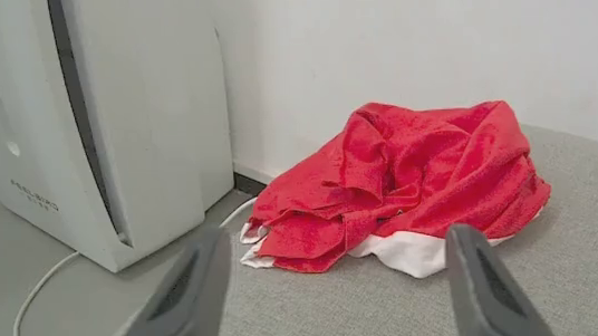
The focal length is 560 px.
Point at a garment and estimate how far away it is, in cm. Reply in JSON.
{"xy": [422, 170], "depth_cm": 41.1}
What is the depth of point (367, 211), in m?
0.378
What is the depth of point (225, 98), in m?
1.088
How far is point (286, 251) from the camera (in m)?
0.375
